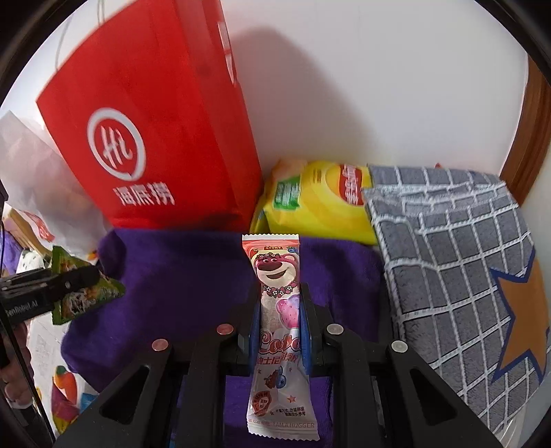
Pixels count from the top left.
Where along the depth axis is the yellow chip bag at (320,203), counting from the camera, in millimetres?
~217 mm.
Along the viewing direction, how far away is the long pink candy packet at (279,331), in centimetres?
~9.1 cm.
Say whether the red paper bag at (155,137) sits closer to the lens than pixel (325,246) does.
Yep.
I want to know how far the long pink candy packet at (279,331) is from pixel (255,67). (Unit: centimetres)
~25.5 cm.
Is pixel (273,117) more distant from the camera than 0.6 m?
Nope.
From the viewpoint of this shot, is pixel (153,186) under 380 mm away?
Yep.
